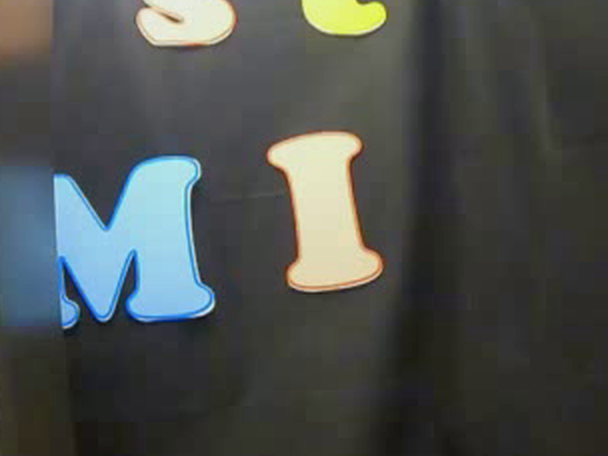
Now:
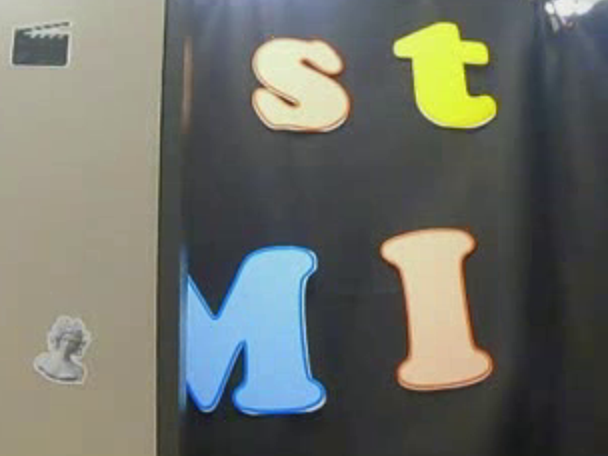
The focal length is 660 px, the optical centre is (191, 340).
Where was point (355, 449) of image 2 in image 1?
[246, 352]
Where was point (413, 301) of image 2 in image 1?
[300, 203]
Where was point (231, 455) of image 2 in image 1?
[125, 362]
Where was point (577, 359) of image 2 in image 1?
[469, 259]
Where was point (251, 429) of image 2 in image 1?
[143, 335]
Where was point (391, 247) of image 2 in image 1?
[277, 152]
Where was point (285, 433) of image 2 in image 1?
[176, 338]
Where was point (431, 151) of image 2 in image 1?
[318, 58]
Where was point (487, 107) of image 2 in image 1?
[376, 13]
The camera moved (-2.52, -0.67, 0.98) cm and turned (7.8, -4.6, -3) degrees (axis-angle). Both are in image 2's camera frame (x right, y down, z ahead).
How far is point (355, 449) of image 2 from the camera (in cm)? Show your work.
Same point in image 1: (246, 352)
Lens distortion: too large to triangulate
Depth by eye: about 29.6 cm
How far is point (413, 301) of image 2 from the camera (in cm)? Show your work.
Same point in image 1: (300, 203)
Lens distortion: too large to triangulate
Depth by eye: about 29.5 cm
